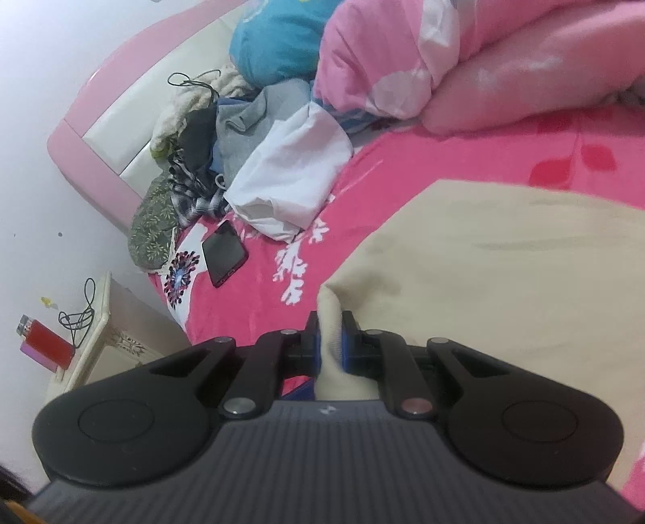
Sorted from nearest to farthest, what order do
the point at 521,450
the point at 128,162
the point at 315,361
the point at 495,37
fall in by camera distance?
the point at 521,450 < the point at 315,361 < the point at 495,37 < the point at 128,162

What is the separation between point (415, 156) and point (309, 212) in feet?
0.520

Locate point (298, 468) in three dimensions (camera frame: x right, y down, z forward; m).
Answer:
(-0.005, 0.035, 0.040)

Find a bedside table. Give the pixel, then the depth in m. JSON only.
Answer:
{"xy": [97, 343], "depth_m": 0.531}

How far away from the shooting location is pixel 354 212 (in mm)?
363

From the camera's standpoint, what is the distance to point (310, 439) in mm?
48

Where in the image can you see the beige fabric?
(504, 250)

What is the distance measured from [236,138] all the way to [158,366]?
593 millimetres

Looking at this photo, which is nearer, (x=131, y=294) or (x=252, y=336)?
(x=252, y=336)

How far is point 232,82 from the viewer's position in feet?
2.175

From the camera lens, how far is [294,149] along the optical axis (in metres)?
0.430

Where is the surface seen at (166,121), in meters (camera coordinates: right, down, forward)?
(-0.473, -0.388, 0.735)

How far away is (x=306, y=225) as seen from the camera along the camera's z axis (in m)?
0.395

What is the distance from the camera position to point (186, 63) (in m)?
0.822

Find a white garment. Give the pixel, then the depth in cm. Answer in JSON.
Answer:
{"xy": [290, 173], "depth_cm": 43.2}

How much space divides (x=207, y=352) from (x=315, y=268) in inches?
10.28

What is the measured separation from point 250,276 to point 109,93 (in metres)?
0.932

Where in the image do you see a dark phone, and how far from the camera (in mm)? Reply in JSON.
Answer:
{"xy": [224, 252], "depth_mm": 494}

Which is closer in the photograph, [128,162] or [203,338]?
[203,338]

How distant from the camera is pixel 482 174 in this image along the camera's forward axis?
0.958 feet

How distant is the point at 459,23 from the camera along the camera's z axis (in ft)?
0.739
